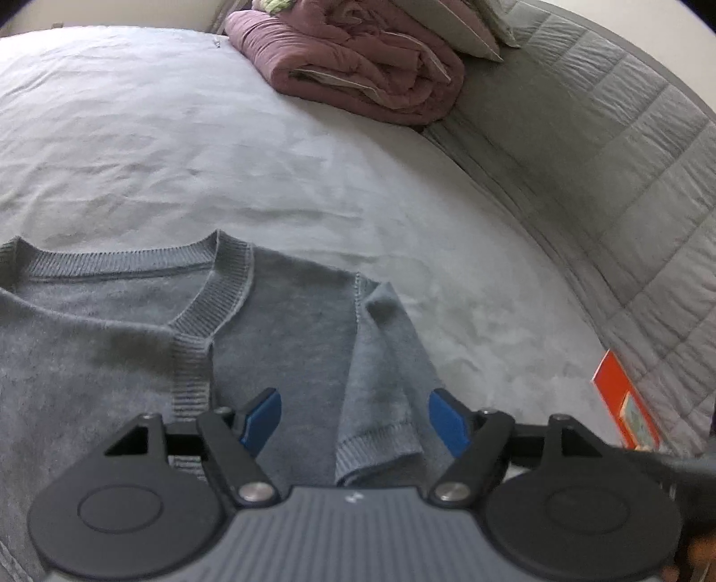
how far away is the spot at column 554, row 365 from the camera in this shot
0.373 meters.

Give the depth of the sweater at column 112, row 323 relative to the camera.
0.139 meters.

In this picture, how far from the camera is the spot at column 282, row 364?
0.188 meters.

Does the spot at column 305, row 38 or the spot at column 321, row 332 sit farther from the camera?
The spot at column 305, row 38.

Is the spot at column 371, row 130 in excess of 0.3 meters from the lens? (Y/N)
Y.

